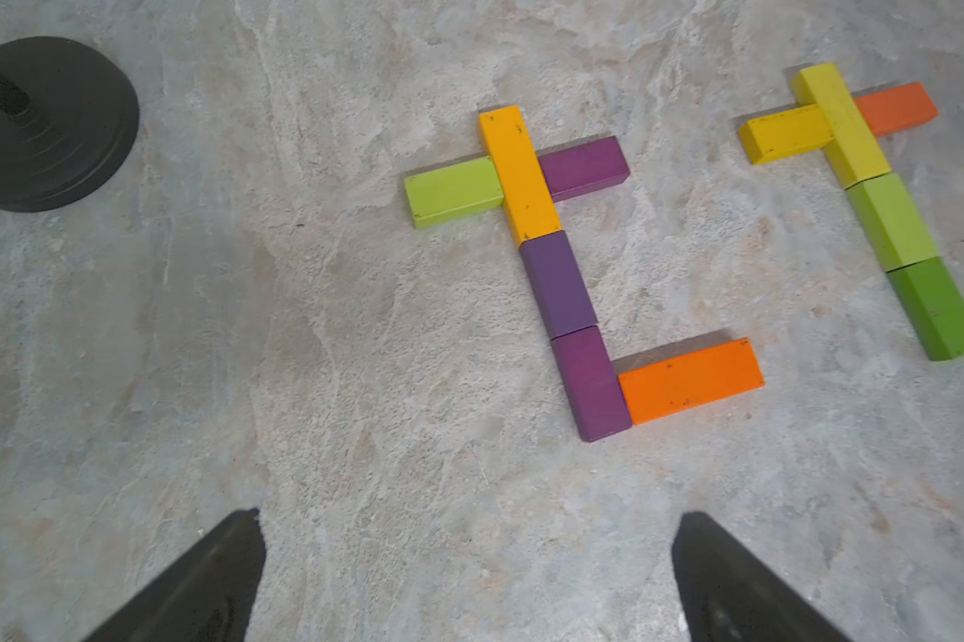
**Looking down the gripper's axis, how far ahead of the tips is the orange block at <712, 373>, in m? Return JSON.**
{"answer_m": 0.155}

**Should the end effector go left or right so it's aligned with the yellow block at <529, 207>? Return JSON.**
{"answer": "right"}

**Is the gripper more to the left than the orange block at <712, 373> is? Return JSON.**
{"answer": true}

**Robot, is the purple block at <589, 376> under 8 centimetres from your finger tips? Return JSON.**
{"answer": false}

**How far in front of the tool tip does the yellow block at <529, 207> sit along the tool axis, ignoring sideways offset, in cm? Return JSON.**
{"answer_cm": 21.4}

